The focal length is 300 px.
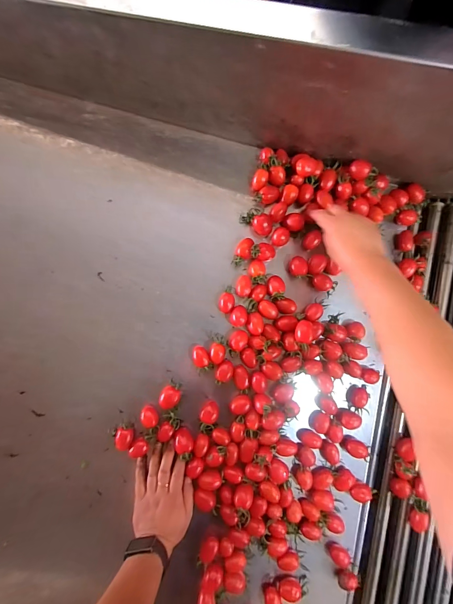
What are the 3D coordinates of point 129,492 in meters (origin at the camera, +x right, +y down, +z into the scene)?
(-0.152, 0.299, 0.470)

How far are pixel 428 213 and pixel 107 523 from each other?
758 millimetres

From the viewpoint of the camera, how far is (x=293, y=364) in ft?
1.60

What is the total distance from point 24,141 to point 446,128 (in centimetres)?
60.5

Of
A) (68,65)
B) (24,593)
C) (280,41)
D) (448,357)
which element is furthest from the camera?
(24,593)

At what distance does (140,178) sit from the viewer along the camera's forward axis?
48.7 centimetres

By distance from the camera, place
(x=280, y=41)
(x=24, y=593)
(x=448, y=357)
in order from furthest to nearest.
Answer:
(x=24, y=593)
(x=280, y=41)
(x=448, y=357)

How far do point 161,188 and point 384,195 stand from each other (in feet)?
1.24

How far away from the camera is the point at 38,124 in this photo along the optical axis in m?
0.47

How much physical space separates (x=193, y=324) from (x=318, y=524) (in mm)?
372

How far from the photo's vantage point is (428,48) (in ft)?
1.03

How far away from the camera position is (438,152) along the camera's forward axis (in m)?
0.44

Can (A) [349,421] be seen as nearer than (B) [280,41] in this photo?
No

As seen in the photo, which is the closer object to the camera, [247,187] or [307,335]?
[307,335]

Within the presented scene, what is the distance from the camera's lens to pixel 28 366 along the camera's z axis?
460 millimetres

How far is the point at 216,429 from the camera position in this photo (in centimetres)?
47.8

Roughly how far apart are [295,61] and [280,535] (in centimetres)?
64.8

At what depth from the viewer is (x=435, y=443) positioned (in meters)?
0.26

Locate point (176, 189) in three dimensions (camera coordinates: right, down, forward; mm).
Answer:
(-81, -182, 486)

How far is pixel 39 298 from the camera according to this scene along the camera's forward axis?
46.0cm

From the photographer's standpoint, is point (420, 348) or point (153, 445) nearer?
point (420, 348)

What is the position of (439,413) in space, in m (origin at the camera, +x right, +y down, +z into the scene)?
(0.190, 0.100, 0.268)

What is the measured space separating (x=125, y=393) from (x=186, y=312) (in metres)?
0.16
